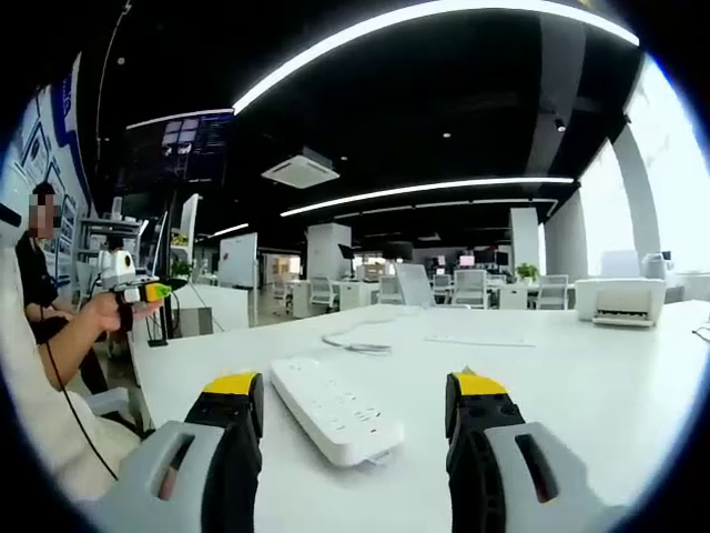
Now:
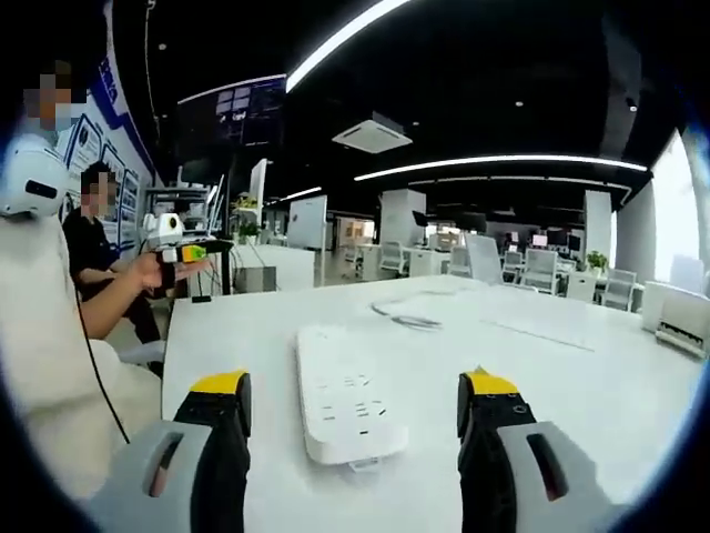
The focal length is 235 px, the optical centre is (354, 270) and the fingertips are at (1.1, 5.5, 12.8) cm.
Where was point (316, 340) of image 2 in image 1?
[292, 371]
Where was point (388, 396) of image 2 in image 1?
[378, 405]
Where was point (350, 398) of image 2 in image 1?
[346, 410]
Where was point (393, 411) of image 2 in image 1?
[387, 413]
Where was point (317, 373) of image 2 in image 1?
[308, 396]
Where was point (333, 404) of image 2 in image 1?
[337, 416]
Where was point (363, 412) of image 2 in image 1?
[364, 418]
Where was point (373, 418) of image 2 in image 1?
[374, 420]
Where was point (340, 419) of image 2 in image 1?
[348, 425]
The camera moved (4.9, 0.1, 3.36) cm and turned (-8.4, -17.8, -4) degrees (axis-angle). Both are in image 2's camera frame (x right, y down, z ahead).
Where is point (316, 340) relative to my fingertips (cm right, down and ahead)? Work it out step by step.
Match in image 1: (292, 371)
Lens distortion: too large to triangulate
Depth by eye ≈ 27.7 cm
Right of the camera ≈ -4.6 cm
Down from the camera ≈ 8.6 cm
From the fingertips = (right, down, depth) - fingertips = (-4.6, 8.6, 27.7) - (1.1, 5.5, 12.8) = (-5.7, 3.1, 14.9) cm
Between the fingers? no
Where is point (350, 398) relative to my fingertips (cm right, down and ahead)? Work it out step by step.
Match in image 1: (346, 410)
Lens distortion: noticeable, but triangulation still works here
Without the rotation = (346, 410) rotated by (8.4, 17.8, 4) degrees = (410, 372)
Shift in x = 410 - 350 = 60 px
Pixels from centre = 410 - 354 = 56 px
Depth = (focal length × move right - pixels from centre × move ahead) / shift = (235 × 4.9 - 56 × 3.36) / 60 = (1151.5 - 188.16) / 60 = 963.34 / 60 = 16.1 cm
Right of the camera ≈ -0.3 cm
Down from the camera ≈ 9.8 cm
From the fingertips = (right, down, depth) - fingertips = (-0.3, 9.8, 16.1) - (1.1, 5.5, 12.8) = (-1.4, 4.3, 3.3) cm
Between the fingers? no
